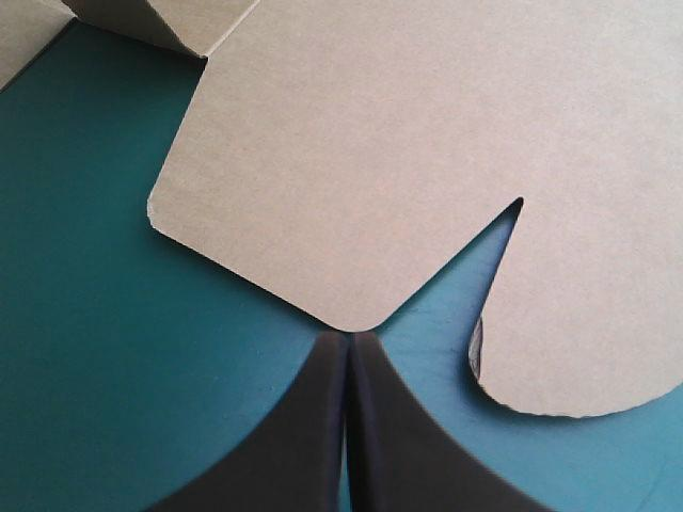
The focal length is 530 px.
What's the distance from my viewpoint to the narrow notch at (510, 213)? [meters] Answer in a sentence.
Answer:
The distance between the lens and the narrow notch at (510, 213) is 0.249 meters.
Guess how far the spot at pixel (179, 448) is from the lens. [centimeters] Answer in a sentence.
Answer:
The spot at pixel (179, 448) has a depth from the camera of 20.7 centimeters.
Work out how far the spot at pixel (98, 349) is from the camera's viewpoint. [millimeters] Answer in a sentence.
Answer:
The spot at pixel (98, 349) lies at roughly 223 millimeters from the camera.
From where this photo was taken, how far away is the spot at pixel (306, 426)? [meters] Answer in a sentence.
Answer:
The distance from the camera to the spot at pixel (306, 426) is 0.080 meters.
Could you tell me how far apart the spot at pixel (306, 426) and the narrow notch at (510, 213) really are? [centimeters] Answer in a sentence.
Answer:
The spot at pixel (306, 426) and the narrow notch at (510, 213) are 19.3 centimeters apart.
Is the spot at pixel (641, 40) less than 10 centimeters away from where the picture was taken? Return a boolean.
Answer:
False
